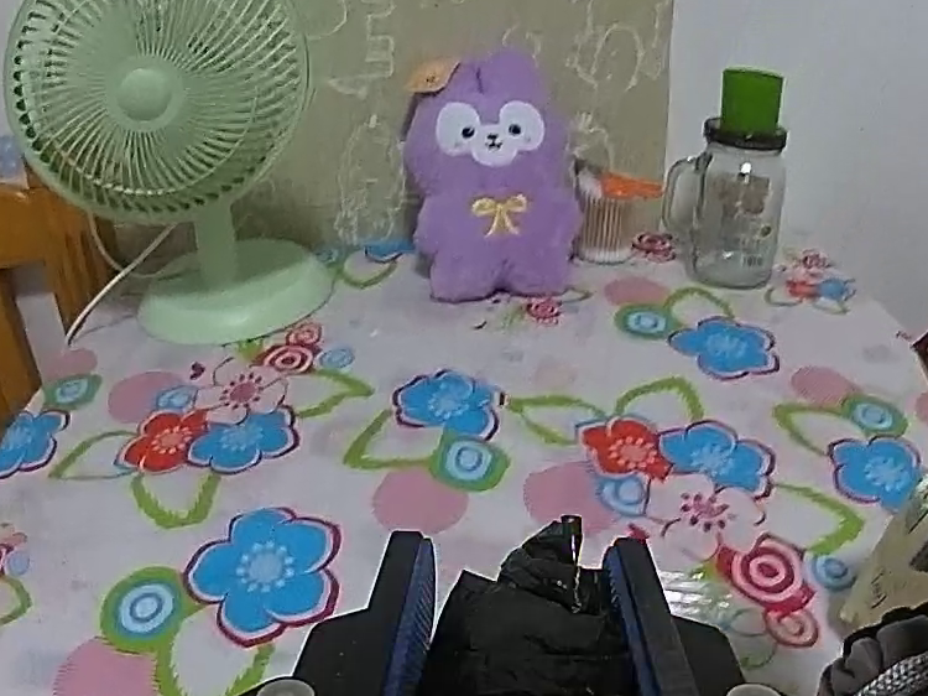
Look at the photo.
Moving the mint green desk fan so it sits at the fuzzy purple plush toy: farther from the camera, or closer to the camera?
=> Farther
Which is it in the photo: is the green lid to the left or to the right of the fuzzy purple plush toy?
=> Right
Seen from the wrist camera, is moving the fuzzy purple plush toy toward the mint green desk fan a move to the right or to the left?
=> Left
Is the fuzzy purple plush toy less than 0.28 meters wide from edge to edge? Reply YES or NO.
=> YES
